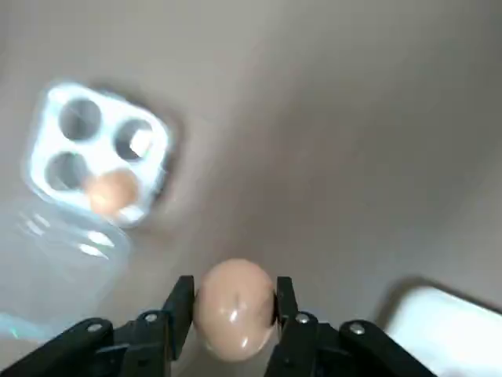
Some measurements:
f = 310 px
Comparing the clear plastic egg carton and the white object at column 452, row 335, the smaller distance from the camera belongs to the clear plastic egg carton.
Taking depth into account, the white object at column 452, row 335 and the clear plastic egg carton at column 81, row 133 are 17in apart.
